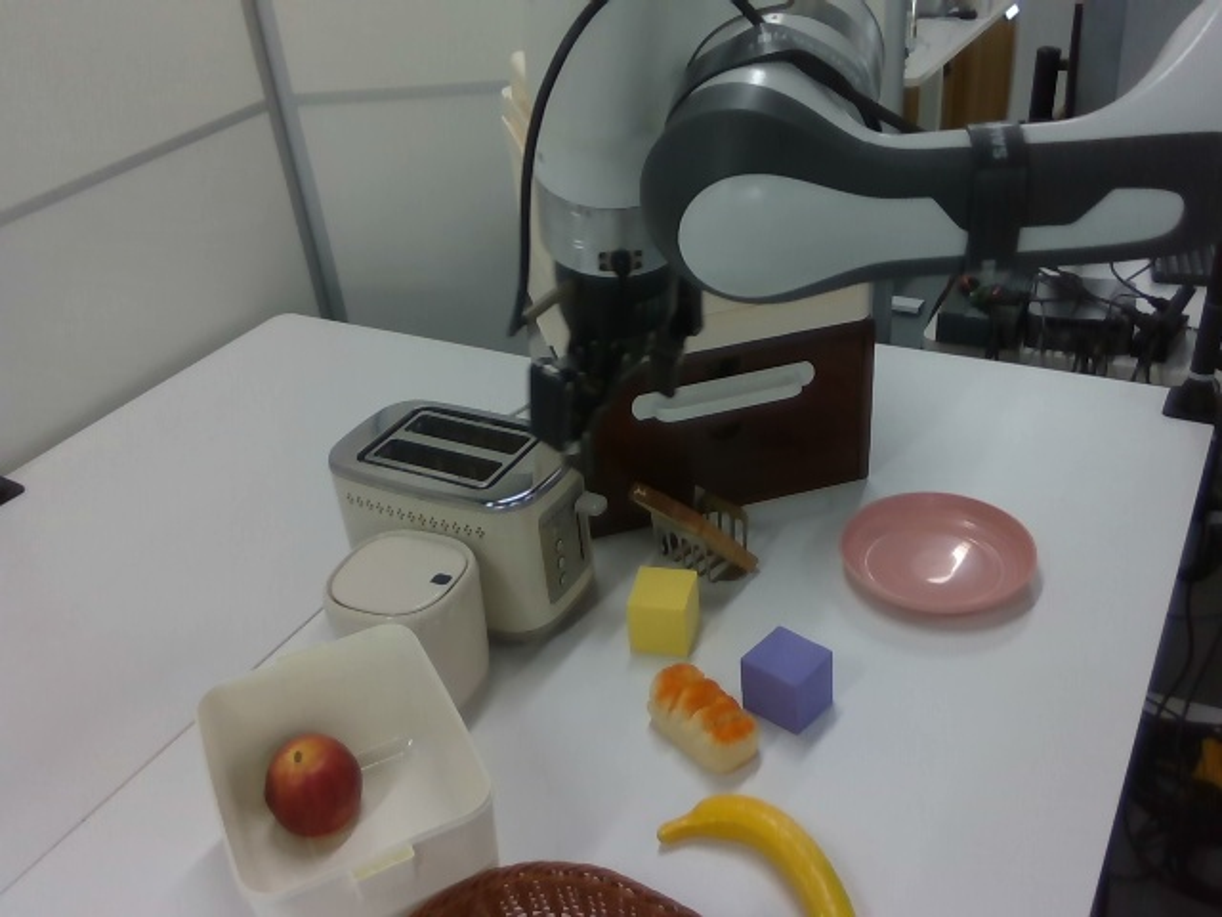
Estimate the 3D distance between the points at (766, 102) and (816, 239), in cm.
6.3
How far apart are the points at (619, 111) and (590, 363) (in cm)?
18.2
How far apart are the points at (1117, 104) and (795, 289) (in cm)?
15.4
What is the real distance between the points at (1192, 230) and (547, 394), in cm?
36.3
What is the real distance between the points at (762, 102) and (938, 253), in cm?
10.1
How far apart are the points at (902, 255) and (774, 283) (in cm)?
5.7
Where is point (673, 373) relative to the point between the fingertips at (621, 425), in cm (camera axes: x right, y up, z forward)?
3.6, 3.6, -0.2
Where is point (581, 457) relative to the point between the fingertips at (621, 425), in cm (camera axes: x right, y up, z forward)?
-2.7, -2.3, -3.9
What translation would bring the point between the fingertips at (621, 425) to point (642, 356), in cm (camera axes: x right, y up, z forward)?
1.3, 4.4, -5.0
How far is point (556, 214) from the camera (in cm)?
63.8
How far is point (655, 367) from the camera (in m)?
0.82
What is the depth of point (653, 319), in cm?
69.6
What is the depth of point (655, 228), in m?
0.53
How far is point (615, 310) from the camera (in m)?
0.68
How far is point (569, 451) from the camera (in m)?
0.76
